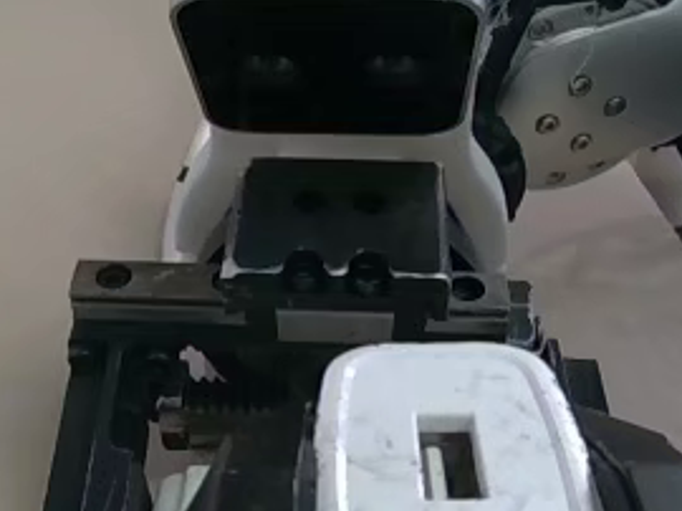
Of point (248,307) and point (380,390), the camera is closer to point (380,390).
In the real scene, point (286,441) and point (362,492) are separated by 11 mm, point to point.
The 3D distance between point (248,307) and point (501,461) comes to 81 mm.
The distance from the camera to point (501,461) is 81 mm.
The camera sees point (112,357) at a depth of 167 mm.
Between point (289,97) and point (286,441), the object deeper in the scene is point (289,97).
